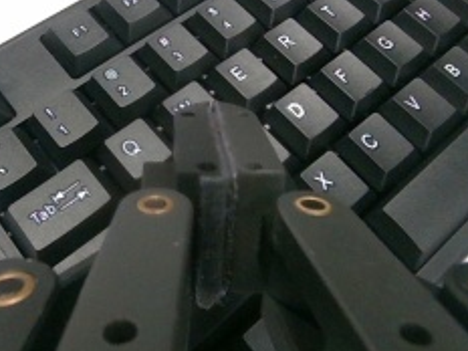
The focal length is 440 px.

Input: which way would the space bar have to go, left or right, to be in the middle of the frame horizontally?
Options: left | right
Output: left
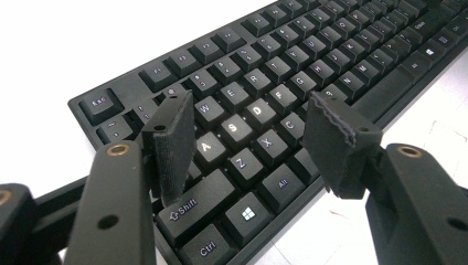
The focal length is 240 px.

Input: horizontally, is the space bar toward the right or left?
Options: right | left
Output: right
